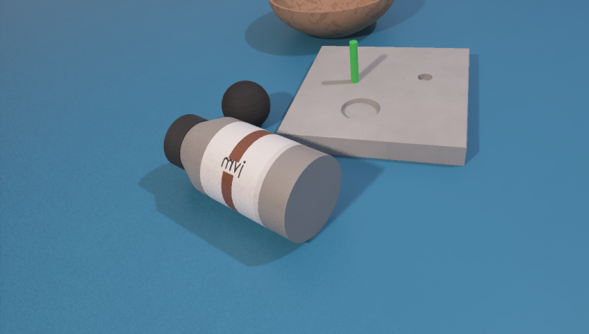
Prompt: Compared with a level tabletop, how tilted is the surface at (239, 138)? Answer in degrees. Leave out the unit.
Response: 6

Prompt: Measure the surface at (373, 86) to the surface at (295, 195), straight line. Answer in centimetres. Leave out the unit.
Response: 13

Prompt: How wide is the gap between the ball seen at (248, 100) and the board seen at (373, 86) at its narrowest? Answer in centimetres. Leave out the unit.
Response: 1

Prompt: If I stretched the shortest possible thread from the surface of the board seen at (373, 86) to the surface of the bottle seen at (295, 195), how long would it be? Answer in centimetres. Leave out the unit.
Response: 2

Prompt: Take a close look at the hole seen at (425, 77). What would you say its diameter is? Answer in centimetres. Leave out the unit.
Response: 1

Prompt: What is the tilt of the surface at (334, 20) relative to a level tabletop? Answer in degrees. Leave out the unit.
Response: 72

